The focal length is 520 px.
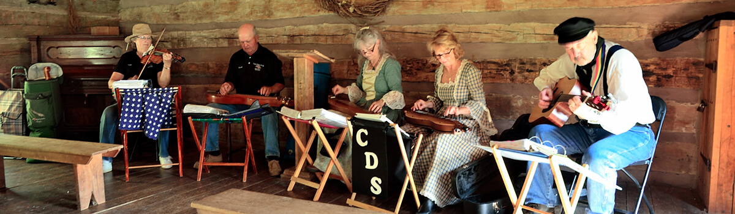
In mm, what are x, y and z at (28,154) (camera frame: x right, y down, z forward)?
(-2437, 341, 3723)

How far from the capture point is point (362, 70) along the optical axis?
4434 mm

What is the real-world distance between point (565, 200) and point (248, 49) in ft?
11.0

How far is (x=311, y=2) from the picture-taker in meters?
5.12

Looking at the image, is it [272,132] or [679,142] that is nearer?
[679,142]

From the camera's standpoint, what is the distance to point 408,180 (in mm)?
3469

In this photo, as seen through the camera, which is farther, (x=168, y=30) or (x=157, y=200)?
(x=168, y=30)

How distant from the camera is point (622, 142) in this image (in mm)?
3027

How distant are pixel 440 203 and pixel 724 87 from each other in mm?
1944

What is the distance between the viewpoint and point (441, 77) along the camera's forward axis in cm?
398

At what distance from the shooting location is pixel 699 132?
3.80 meters

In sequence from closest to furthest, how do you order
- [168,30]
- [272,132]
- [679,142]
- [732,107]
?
[732,107], [679,142], [272,132], [168,30]

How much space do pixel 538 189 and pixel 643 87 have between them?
0.89 meters

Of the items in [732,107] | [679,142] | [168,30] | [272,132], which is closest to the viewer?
[732,107]

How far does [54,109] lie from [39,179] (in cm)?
125

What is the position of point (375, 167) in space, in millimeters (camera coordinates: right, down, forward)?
(55, 401, 3443)

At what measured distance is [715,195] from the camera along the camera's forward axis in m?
3.38

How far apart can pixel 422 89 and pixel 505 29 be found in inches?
35.7

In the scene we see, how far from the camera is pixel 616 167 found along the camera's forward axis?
297 centimetres

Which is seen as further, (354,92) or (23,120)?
(23,120)

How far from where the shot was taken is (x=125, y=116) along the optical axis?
433cm

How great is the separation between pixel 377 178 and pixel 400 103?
0.83m

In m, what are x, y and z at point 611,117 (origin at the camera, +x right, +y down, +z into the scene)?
(1.35, 0.06, 2.87)
